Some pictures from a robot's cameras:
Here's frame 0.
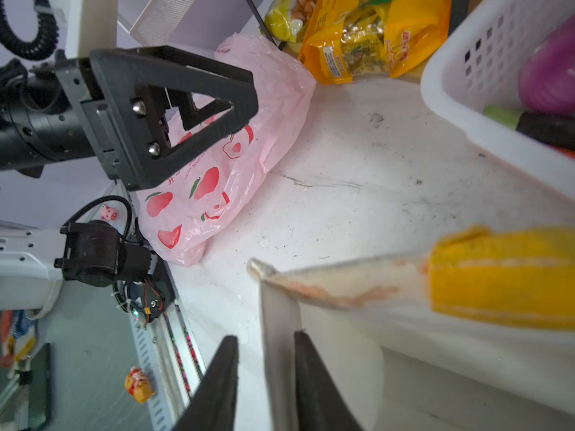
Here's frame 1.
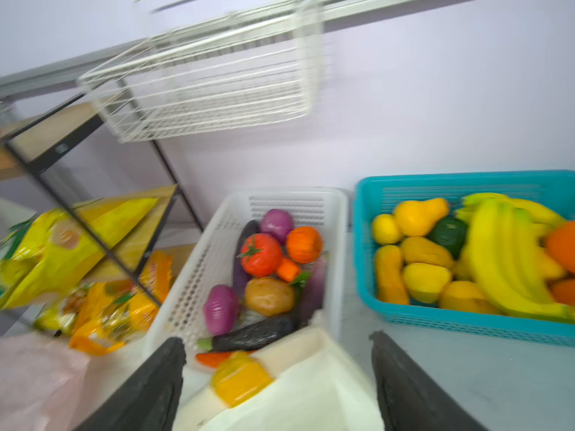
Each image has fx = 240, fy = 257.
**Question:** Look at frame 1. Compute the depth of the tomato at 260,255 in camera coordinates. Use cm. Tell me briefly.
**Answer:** 42.2 centimetres or so.

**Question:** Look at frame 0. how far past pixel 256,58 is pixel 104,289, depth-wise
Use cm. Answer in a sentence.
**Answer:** It's 10.7 centimetres deeper.

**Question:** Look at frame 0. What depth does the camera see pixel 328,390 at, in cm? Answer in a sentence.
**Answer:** Pixel 328,390 sits about 6.8 centimetres away.

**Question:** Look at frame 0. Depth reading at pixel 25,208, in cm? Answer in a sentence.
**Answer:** It's roughly 53.5 centimetres from the lens.

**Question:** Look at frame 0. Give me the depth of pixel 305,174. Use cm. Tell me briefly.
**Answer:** Around 35.4 centimetres.

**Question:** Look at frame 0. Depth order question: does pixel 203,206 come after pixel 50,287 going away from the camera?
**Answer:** no

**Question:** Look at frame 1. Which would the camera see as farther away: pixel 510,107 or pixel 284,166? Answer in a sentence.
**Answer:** Pixel 284,166 is deeper.

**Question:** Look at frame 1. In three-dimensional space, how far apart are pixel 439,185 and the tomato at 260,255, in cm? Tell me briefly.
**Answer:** Around 34.7 centimetres.

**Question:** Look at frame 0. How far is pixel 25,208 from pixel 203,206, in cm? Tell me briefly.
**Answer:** Roughly 55.5 centimetres.

